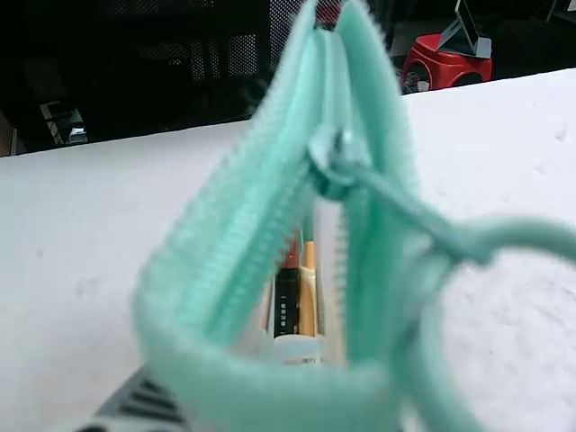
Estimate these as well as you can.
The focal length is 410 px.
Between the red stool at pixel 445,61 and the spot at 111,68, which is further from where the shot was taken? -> The red stool at pixel 445,61 is the farther one.
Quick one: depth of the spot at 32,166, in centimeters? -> It's 42.2 centimeters away.
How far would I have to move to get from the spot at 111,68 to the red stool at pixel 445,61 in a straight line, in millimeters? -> 1345 millimeters
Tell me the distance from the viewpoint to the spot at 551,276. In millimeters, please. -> 321 millimeters.
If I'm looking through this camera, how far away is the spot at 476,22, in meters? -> It's about 1.567 meters away.
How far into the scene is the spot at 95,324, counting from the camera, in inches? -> Roughly 11.2 inches.
